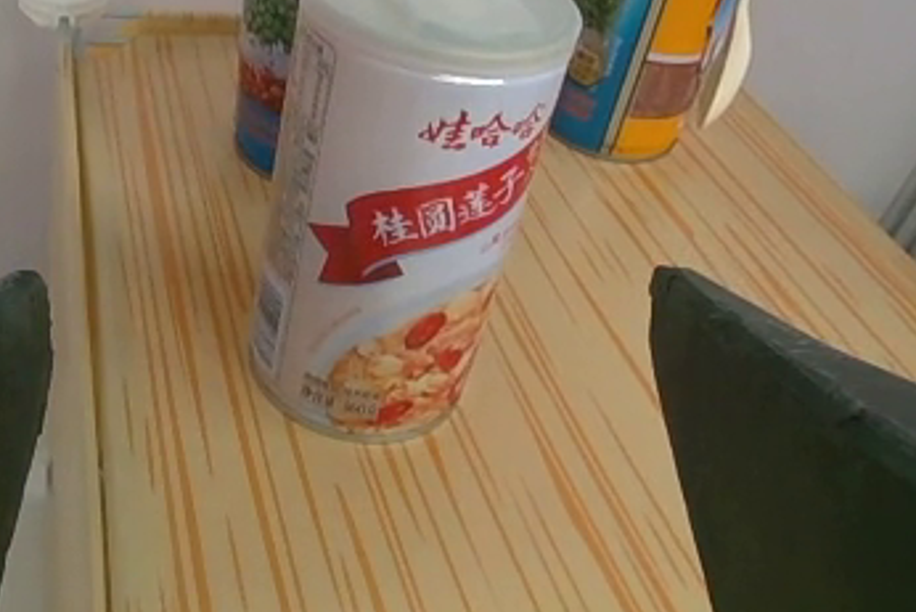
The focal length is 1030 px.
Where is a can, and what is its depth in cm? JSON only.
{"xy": [435, 43], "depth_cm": 21.6}
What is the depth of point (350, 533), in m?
0.251
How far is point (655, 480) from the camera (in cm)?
28.2
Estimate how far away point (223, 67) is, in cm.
42.5
